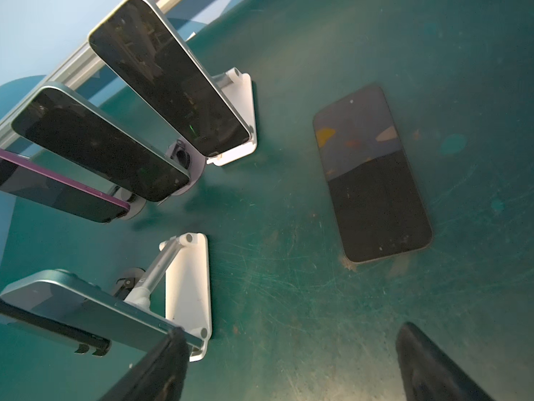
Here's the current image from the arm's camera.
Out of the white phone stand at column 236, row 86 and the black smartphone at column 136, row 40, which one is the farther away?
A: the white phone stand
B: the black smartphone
A
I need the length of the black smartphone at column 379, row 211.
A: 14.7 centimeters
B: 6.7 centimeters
A
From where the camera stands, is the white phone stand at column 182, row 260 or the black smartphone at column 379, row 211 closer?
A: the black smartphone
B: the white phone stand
A
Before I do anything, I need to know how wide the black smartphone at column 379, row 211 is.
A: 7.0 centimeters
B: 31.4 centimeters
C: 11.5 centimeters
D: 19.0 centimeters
A
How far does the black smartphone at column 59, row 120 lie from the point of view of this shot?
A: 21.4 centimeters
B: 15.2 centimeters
A
